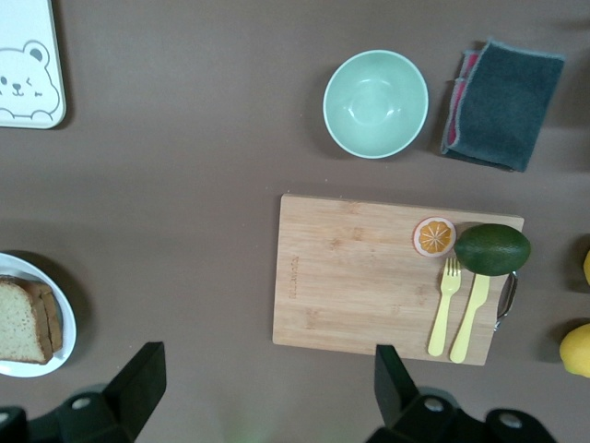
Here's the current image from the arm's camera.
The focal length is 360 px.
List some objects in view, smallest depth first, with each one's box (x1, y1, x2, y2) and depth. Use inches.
dark teal towel: [442, 41, 564, 172], 17.1 in
green avocado: [454, 223, 531, 276], 17.1 in
mint green bowl: [324, 50, 429, 159], 17.9 in
white bear tray: [0, 0, 65, 128], 19.3 in
orange slice: [413, 217, 456, 257], 19.3 in
yellow fork: [428, 257, 461, 356], 19.8 in
yellow knife: [450, 274, 490, 364], 20.2 in
wooden cutting board: [273, 195, 524, 365], 20.6 in
bread slice: [0, 276, 53, 365], 21.0 in
white plate: [0, 253, 77, 377], 21.3 in
bread slice: [36, 282, 63, 353], 22.2 in

